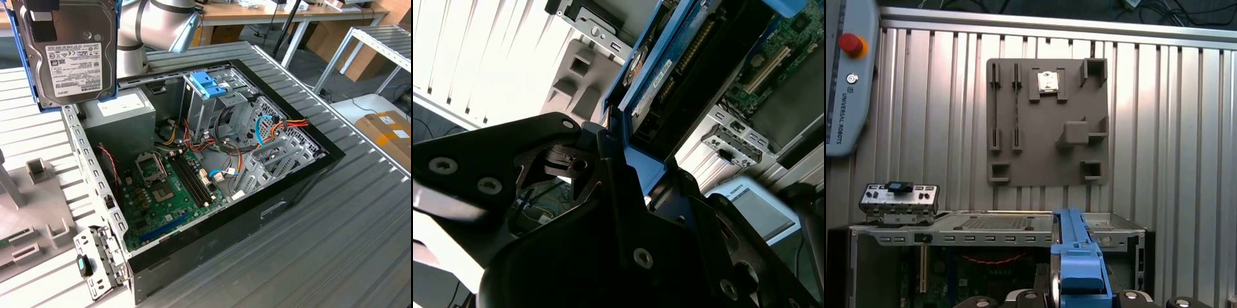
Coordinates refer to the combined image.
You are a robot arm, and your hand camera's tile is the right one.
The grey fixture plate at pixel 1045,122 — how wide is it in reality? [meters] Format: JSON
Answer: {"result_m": 0.201}
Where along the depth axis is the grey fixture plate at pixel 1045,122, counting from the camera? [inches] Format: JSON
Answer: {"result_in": 19.0}
